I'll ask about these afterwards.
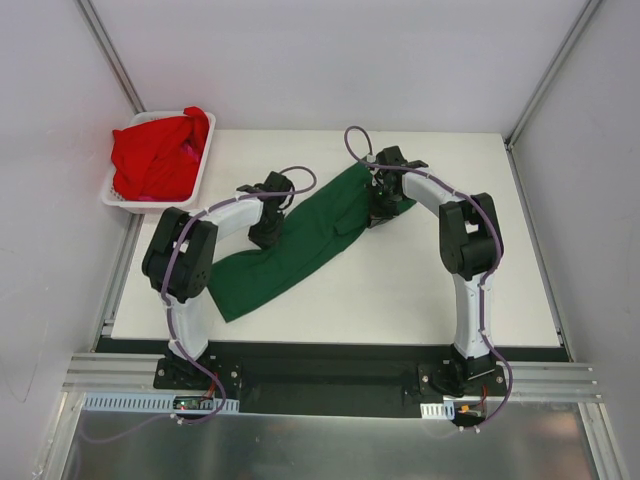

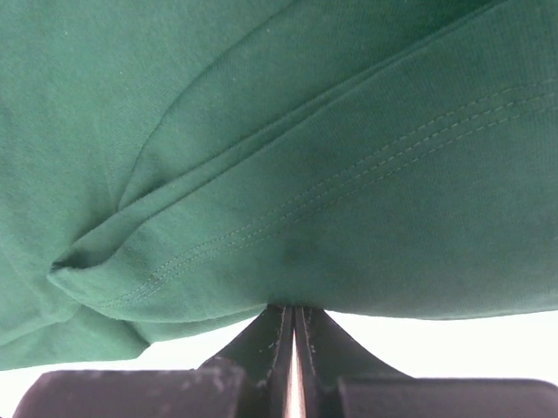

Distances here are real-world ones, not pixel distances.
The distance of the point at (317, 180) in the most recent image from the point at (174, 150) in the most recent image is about 0.042 m.
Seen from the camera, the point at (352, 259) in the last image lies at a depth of 0.102 m.
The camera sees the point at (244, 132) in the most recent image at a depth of 0.096 m.
